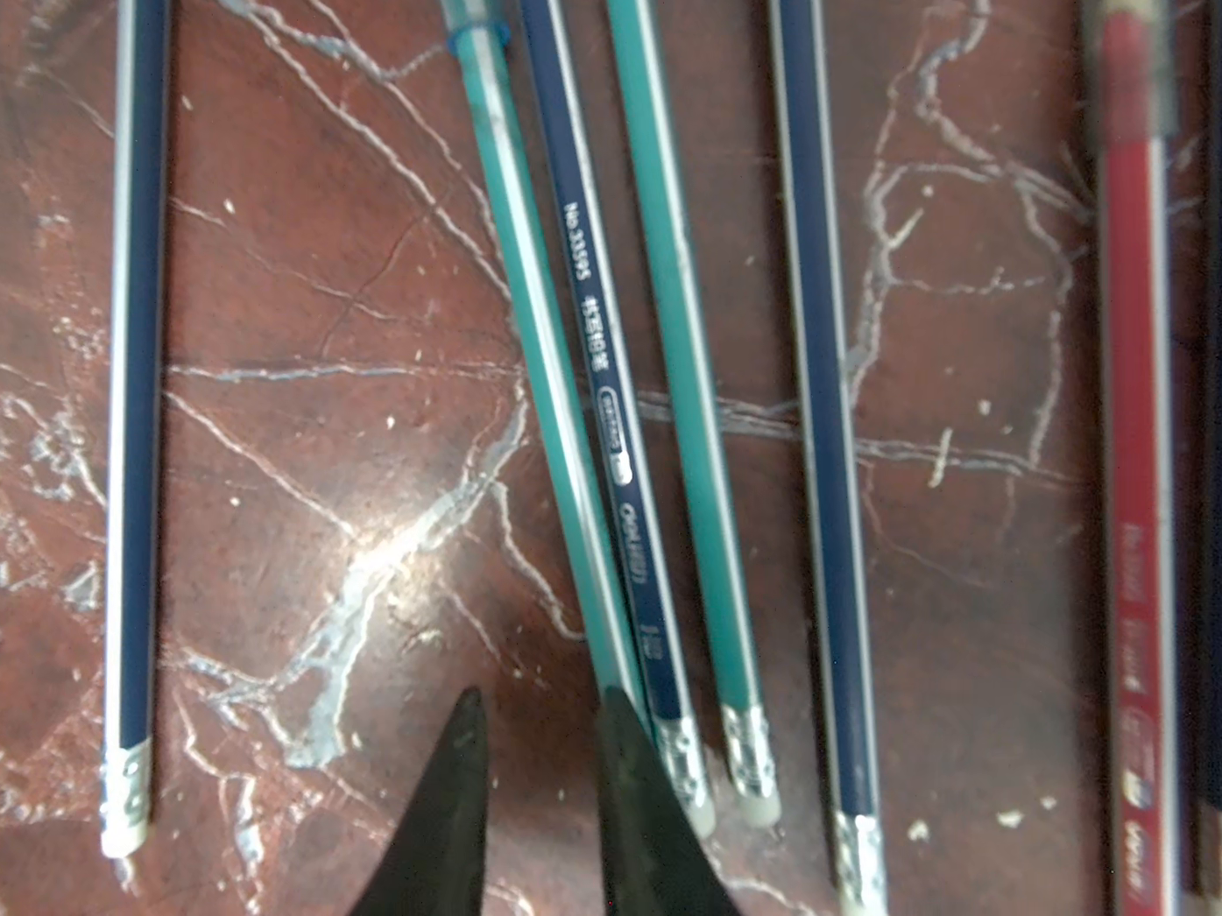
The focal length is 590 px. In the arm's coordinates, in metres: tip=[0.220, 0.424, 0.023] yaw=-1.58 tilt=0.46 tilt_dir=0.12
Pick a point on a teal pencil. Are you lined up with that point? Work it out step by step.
Teal pencil: pixel (547, 376)
Going straight down, the gripper lands at: (545, 688)
Gap right in the image: about 0.000 m
Gap up in the image: about 0.051 m
Image right, in the arm's axes = (cos(yaw), sin(yaw)) = (cos(-1.58), sin(-1.58)) = (-0.009, -1.000)
Image up, in the arm's axes = (-sin(yaw), cos(yaw)) = (1.000, -0.009)
Move = gap right * image right + gap up * image up = 0.000 * (-0.009, -1.000) + 0.051 * (1.000, -0.009) = (0.051, 0.000) m
Goal = tip + move = (0.220, 0.424) + (0.051, 0.000) = (0.271, 0.424) m
Distance to move = sqrt(0.051^2 + 0.000^2) = 0.051 m
Lined up (within 0.02 m)? 0.051 >= 0.02, so no
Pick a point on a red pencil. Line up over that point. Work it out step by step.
Red pencil: pixel (1137, 321)
Going straight down, the gripper lands at: (545, 688)
Gap right in the image: about 0.088 m
Gap up in the image: about 0.060 m
Image right, in the arm's axes = (cos(yaw), sin(yaw)) = (cos(-1.58), sin(-1.58)) = (-0.009, -1.000)
Image up, in the arm's axes = (-sin(yaw), cos(yaw)) = (1.000, -0.009)
Move = gap right * image right + gap up * image up = 0.088 * (-0.009, -1.000) + 0.060 * (1.000, -0.009) = (0.059, -0.089) m
Goal = tip + move = (0.220, 0.424) + (0.059, -0.089) = (0.279, 0.335) m
Distance to move = sqrt(0.059^2 + (-0.089)^2) = 0.107 m
Already lined up (within 0.02 m)? 0.107 >= 0.02, so no
